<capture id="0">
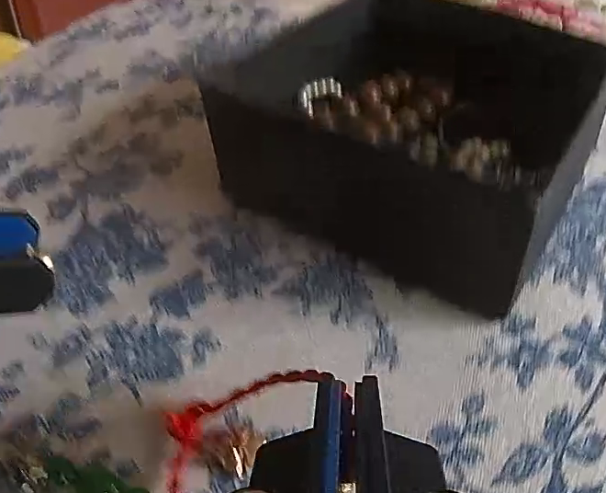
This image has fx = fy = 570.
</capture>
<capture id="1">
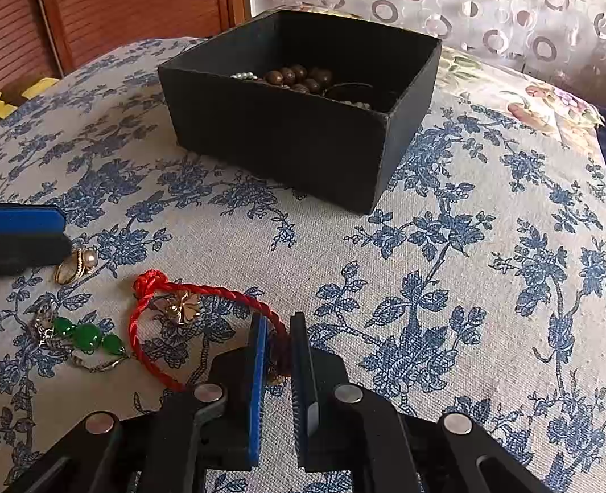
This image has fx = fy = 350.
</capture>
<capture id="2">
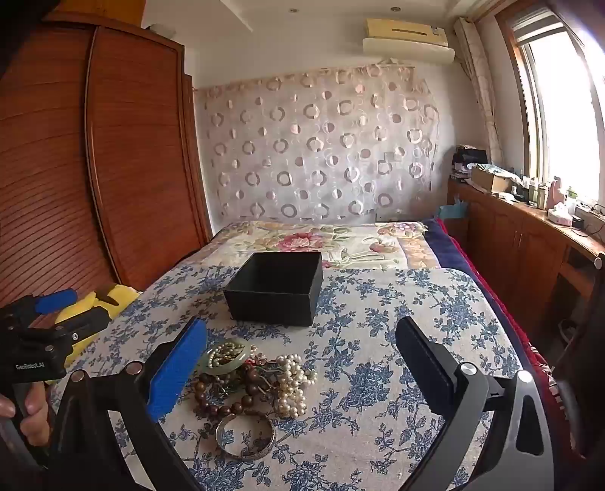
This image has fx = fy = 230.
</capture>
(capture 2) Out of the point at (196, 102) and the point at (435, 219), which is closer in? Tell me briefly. That would be the point at (435, 219).
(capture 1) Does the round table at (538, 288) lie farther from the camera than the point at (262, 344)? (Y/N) Y.
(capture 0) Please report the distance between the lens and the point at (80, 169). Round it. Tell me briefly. Its depth is about 26 cm.
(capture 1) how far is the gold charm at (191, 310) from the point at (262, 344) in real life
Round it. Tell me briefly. About 5 cm, straight-line.
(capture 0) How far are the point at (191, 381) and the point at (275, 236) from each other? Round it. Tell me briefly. Straight line: 7 cm.
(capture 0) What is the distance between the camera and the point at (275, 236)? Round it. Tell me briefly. Somewhere near 22 cm.
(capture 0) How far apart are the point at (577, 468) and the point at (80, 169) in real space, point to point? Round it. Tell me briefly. They're about 25 cm apart.
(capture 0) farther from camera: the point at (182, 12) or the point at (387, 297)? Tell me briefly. The point at (182, 12) is further.
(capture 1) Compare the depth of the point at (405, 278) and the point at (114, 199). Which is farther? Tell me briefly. The point at (114, 199) is deeper.
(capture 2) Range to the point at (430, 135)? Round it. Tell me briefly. Looks like 170 cm.
